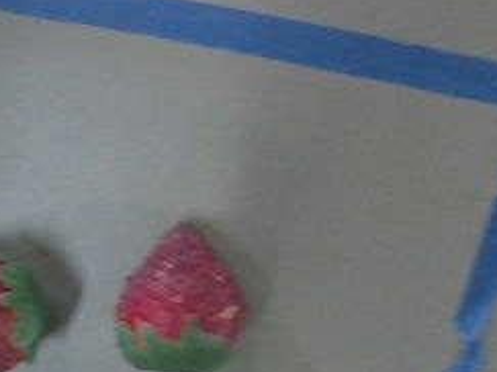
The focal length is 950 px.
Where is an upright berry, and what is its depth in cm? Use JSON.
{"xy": [178, 303], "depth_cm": 22.2}
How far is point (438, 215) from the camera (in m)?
0.237
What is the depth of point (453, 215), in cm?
23.6
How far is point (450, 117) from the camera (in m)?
0.230
